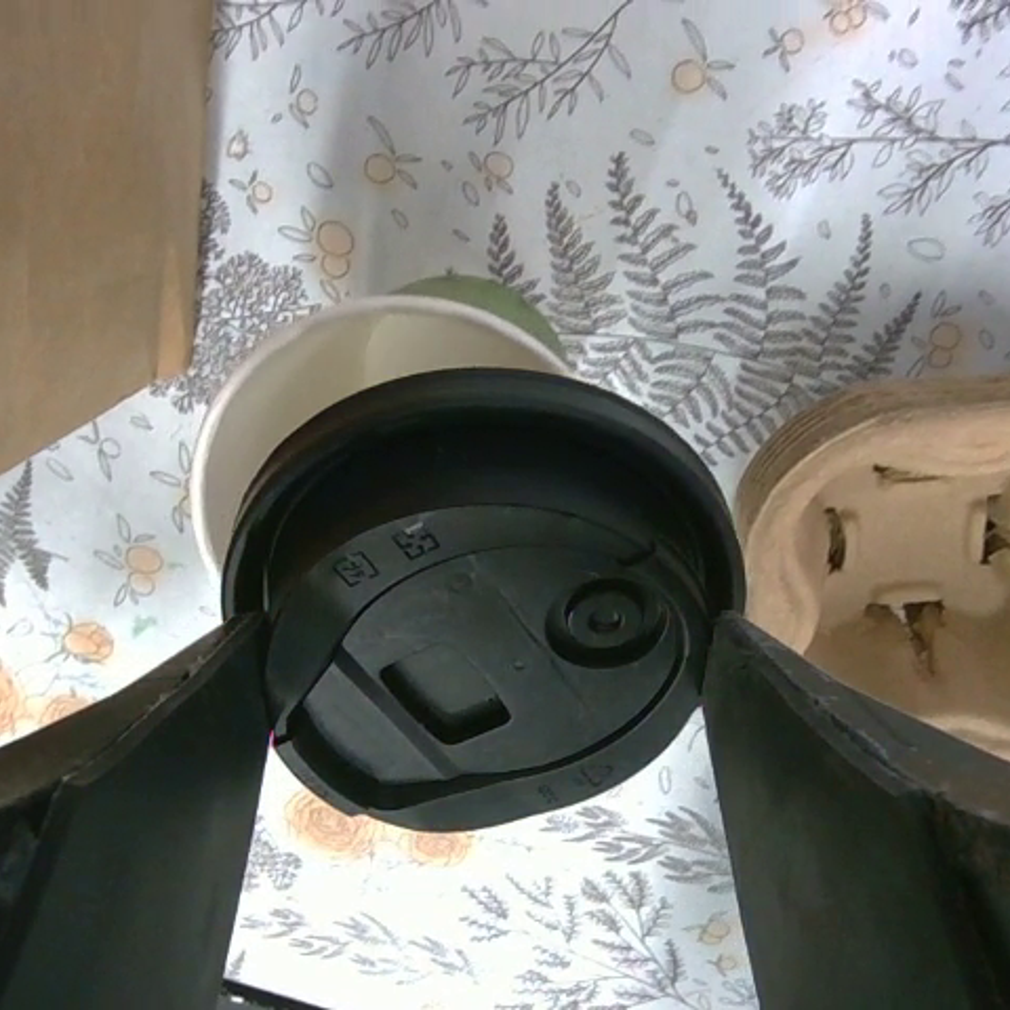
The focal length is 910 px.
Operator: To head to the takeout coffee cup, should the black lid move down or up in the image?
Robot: up
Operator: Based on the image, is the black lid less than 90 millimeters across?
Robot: yes
